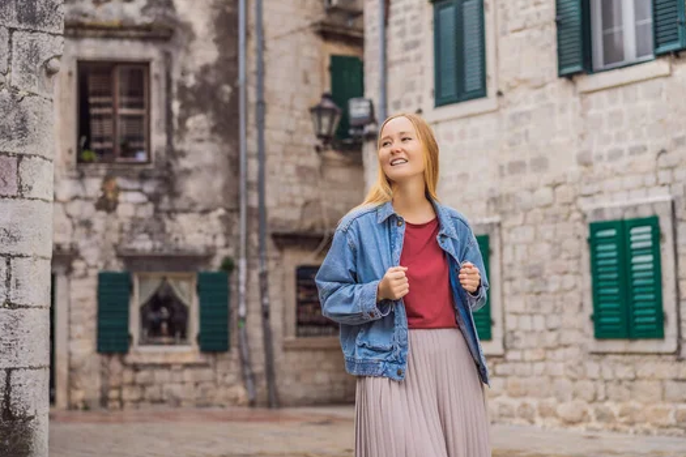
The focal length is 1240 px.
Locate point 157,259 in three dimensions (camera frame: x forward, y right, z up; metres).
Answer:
(19.04, -2.84, -0.47)

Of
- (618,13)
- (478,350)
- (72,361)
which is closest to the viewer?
(478,350)

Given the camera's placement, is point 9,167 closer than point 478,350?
No

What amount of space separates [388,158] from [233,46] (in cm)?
1568

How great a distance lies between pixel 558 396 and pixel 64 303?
8115 mm

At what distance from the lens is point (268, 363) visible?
1943 cm

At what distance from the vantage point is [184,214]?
19.3 m

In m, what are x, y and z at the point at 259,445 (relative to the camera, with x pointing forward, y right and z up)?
(11.98, -0.80, -2.09)

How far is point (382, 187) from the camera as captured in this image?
4373 millimetres

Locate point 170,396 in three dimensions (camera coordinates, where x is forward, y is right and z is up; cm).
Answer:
(1887, -261, -254)

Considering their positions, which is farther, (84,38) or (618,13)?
(84,38)

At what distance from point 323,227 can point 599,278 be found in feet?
24.3

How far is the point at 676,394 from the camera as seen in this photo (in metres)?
12.6

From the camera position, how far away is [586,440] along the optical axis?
40.2 ft

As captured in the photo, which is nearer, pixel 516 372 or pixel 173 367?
pixel 516 372

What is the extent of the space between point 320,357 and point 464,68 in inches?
250

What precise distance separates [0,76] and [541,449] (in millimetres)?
6524

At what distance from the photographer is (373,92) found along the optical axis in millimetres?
17238

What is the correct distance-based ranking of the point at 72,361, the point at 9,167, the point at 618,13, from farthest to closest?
the point at 72,361 → the point at 618,13 → the point at 9,167

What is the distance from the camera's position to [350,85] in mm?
20412

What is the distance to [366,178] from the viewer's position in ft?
58.1

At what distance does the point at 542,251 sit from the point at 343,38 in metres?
7.47

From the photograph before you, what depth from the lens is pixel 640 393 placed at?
13.0 metres
